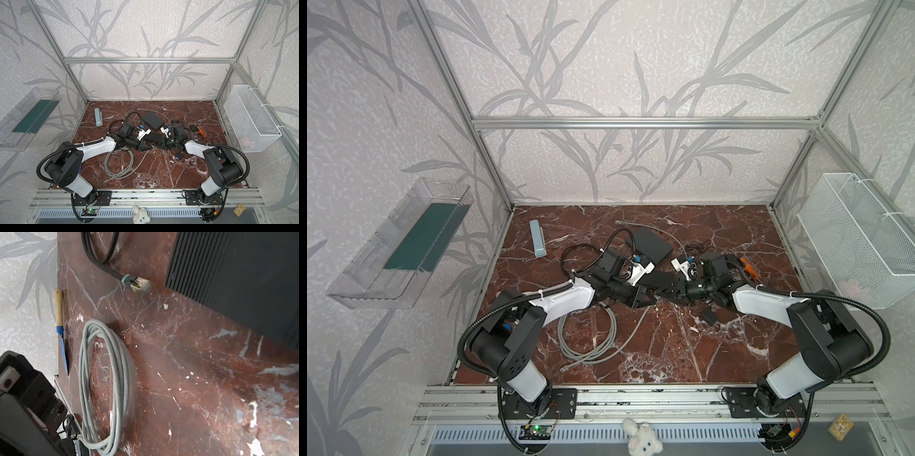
- For this image, is the surface at (x=122, y=423) less than 7 inches away from the camera? Answer yes or no.
- no
- For this image, is the surface at (x=140, y=385) less than 20 inches away from the camera? Answer yes or no.
- yes
- For this image, is the surface at (x=76, y=427) less than 41 inches away from the camera? Answer yes or no.
- yes
- For this image, is the surface at (x=92, y=279) less than 11 inches away from the camera? Answer yes or no.
- no
- For this image, is the surface at (x=219, y=427) less than 8.3 inches away from the camera? Answer yes or no.
- yes
- For this image, is the surface at (x=289, y=338) less than 3 inches away from the camera? Answer yes or no.
- no
- From where this photo was taken, how far away is the surface at (x=120, y=372), in inches?
- 10.9 inches
- What distance is there between the surface at (x=76, y=427) and the surface at (x=122, y=423), in inches?
- 9.9 inches
